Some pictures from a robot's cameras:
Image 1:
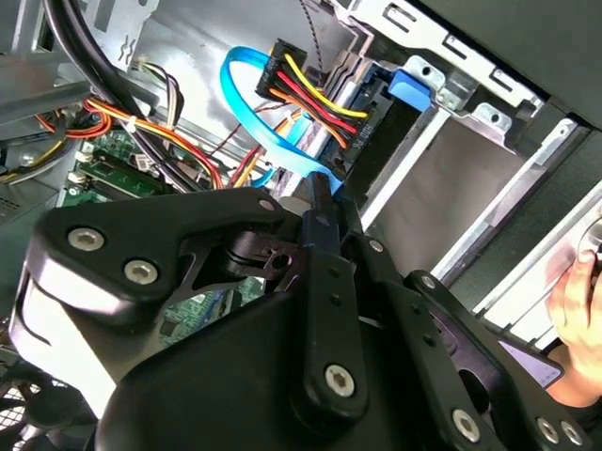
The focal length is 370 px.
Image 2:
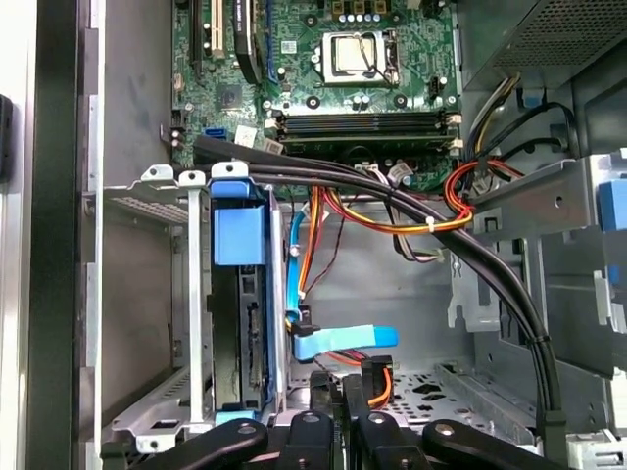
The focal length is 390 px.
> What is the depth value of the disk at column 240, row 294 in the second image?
About 181 mm
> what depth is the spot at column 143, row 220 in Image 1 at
About 83 mm
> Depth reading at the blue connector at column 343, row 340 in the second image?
About 156 mm
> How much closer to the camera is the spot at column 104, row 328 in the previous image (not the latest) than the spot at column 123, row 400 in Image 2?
149 mm
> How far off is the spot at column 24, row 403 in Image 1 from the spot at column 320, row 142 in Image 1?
About 334 mm
